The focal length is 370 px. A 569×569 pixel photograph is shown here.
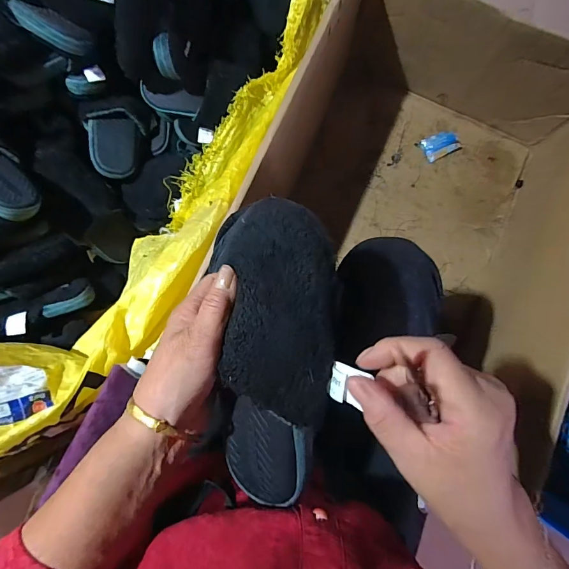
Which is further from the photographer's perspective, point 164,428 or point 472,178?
point 472,178

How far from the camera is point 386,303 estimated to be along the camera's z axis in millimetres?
355

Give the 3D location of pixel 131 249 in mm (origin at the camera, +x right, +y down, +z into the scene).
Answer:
(-288, -66, 689)

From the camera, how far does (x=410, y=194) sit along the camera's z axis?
804mm

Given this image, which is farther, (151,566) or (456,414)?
(151,566)

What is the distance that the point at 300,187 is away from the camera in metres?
0.79

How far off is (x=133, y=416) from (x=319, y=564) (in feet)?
0.47

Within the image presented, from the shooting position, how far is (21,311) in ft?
2.13

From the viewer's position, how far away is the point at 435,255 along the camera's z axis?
0.81m

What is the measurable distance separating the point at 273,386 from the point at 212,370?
1.74 inches

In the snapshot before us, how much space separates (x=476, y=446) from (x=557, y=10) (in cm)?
145.9

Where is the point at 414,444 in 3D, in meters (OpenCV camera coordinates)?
(0.067, 0.083, 0.190)

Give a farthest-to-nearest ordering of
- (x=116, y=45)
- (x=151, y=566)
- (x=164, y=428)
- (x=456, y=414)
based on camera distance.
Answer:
(x=116, y=45), (x=151, y=566), (x=164, y=428), (x=456, y=414)

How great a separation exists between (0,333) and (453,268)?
2.894 ft

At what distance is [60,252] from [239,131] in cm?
38.1

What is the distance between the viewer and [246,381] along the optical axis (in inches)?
9.21

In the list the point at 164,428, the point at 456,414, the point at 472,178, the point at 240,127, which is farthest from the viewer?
the point at 472,178

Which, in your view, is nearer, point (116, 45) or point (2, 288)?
point (116, 45)

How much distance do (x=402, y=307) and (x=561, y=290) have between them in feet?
1.19

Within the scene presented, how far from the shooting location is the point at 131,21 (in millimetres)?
499

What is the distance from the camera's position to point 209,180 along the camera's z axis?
0.63 m

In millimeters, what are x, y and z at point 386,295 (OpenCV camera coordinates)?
(99, 10, 356)

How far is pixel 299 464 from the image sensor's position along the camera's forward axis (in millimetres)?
251
